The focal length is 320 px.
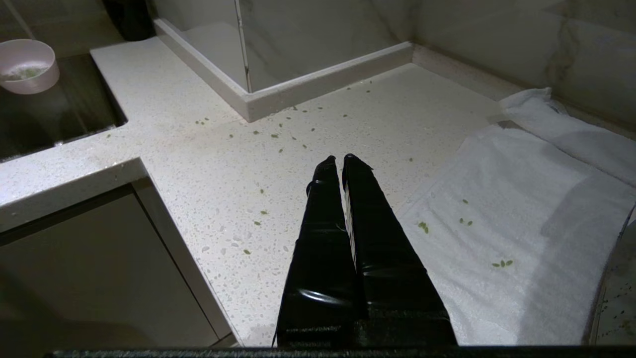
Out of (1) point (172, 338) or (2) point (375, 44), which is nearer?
(2) point (375, 44)

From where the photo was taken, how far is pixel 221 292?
13.01 inches

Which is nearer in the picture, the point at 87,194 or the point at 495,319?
the point at 495,319

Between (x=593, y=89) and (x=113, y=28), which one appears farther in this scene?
(x=113, y=28)

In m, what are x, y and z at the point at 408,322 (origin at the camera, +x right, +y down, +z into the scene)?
(0.020, 0.030, 0.068)

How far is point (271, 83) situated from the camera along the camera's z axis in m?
0.545

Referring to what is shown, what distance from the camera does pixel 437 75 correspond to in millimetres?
674

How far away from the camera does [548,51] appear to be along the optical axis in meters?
0.519

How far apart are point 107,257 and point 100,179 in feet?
0.571

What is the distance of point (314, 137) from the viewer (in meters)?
0.516

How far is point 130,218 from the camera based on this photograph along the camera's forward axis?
545 millimetres

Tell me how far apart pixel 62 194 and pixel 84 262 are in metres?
0.155

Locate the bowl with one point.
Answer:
(28, 64)

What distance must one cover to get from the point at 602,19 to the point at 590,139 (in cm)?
17.5

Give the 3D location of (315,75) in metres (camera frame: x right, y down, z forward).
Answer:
(-0.003, -0.192, 0.586)

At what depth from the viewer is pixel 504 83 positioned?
0.585 metres

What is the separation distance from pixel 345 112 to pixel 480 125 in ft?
0.755

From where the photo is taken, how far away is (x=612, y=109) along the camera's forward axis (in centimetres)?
48.5
